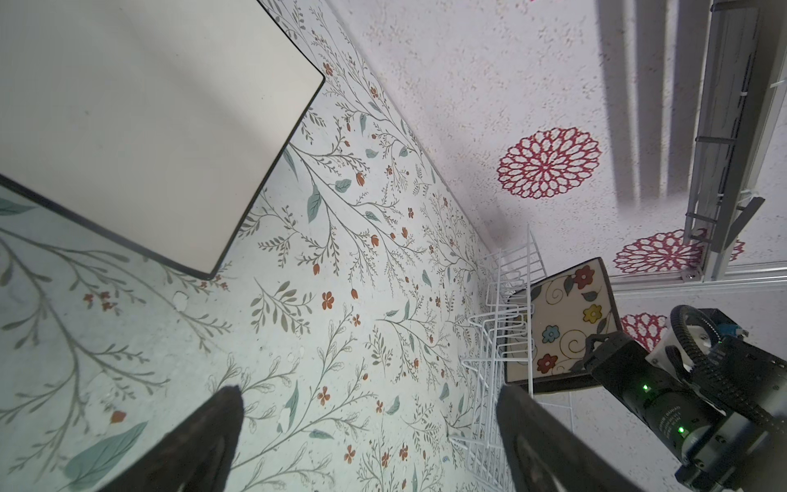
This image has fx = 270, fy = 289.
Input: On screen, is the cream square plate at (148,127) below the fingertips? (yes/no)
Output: no
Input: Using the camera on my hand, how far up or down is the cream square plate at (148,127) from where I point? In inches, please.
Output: 2.8 inches up
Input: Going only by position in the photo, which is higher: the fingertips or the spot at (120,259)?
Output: the spot at (120,259)
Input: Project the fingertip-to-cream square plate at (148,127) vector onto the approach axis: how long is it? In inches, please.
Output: 4.9 inches
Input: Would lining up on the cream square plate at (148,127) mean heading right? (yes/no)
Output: no
